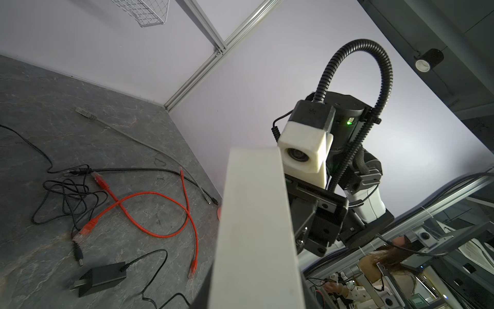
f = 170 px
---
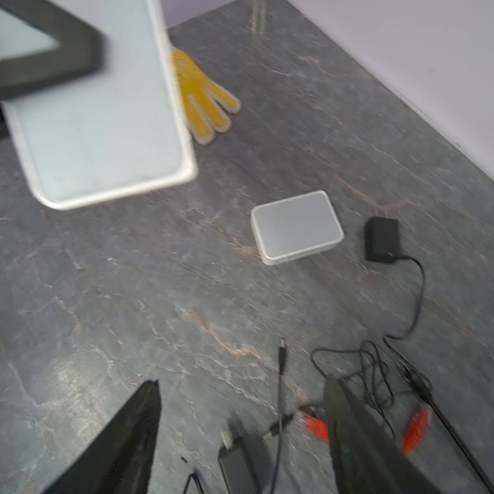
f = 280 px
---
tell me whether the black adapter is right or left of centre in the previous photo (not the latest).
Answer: Left.
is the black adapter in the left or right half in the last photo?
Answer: Right.
